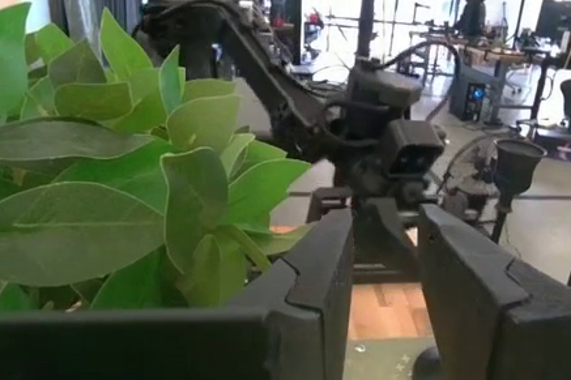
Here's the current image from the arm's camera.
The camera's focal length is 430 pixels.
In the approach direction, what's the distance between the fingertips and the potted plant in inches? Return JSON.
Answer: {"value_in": 0.2}
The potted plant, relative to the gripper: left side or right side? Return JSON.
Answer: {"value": "left"}
